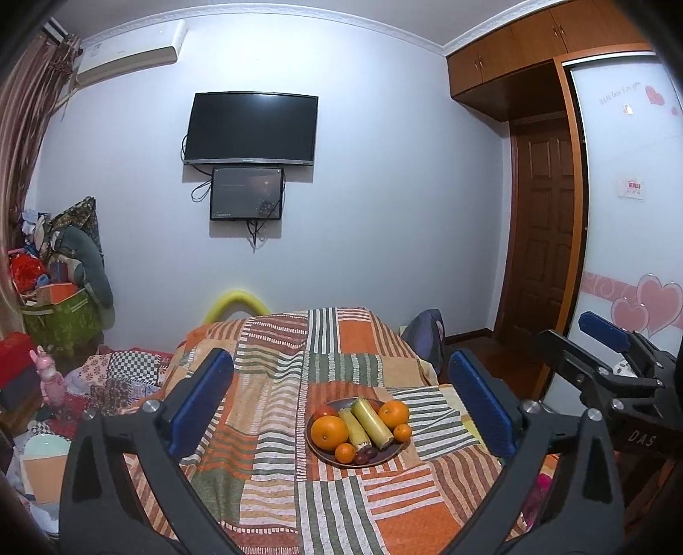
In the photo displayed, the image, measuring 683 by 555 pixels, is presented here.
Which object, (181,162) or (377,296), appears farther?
(377,296)

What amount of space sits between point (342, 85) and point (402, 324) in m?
1.707

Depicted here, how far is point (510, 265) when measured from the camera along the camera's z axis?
6.405ft

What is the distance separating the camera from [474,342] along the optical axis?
2.111m

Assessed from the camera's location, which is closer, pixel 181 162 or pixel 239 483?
pixel 239 483

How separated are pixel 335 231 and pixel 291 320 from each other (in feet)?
2.738

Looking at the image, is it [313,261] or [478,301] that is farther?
[478,301]

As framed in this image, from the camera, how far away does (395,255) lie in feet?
5.664

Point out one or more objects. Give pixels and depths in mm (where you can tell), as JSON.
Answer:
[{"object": "wooden door", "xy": [547, 222], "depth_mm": 1572}, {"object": "striped patchwork cloth", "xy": [332, 504]}, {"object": "dark round plate", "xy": [328, 458], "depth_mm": 375}, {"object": "red fruit", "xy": [324, 411], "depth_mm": 461}, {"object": "wall TV", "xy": [251, 128], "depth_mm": 1202}]

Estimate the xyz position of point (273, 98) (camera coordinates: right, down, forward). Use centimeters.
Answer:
(-39.0, -99.2, 119.6)

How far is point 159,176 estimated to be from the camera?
3.764ft

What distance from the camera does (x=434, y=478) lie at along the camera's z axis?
31.9 cm

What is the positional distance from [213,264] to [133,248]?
0.535 metres

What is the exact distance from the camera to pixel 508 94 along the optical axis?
127.3cm

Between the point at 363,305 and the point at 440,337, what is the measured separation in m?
0.563

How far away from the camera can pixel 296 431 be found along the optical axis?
0.450 meters

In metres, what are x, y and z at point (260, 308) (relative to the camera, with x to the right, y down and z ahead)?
(-0.480, 0.192, 1.475)

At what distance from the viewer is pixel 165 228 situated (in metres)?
1.226
